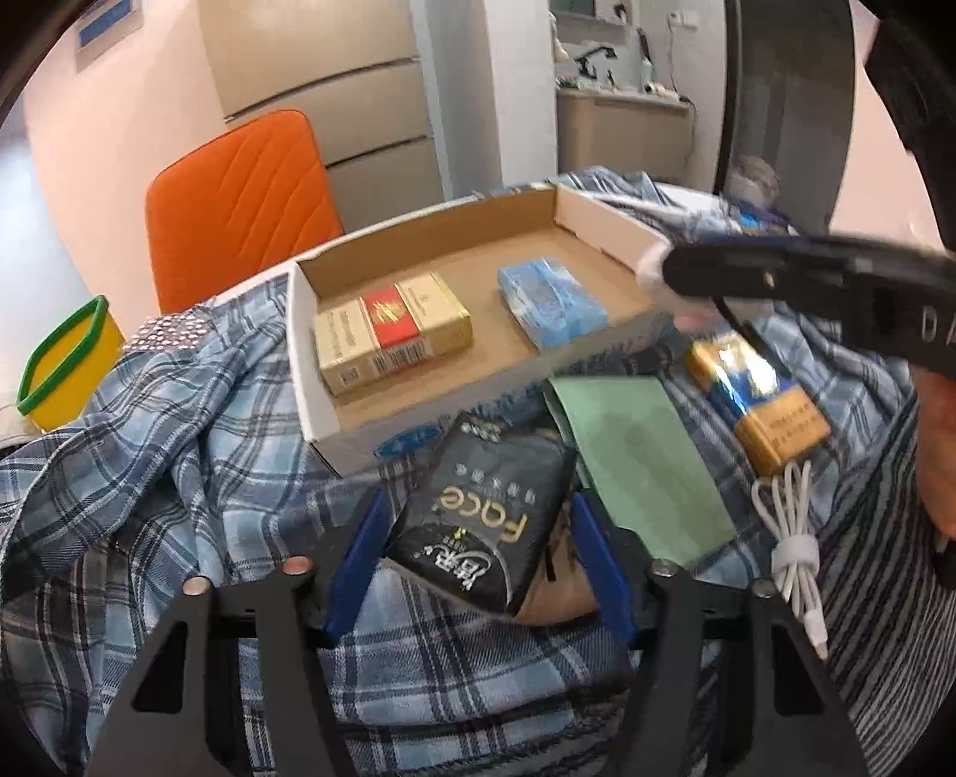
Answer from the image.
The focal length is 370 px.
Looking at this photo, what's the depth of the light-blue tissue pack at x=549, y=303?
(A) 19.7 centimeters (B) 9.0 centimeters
(A)
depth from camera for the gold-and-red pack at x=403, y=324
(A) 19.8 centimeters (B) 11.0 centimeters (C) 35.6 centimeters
(A)
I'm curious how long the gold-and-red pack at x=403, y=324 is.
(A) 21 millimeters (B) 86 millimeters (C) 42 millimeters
(B)
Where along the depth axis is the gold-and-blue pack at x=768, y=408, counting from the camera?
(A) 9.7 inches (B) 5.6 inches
(B)
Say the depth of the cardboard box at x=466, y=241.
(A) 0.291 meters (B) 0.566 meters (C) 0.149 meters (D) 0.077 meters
(A)
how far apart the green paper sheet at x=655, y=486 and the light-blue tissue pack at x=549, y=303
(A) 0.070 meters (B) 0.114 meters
(B)
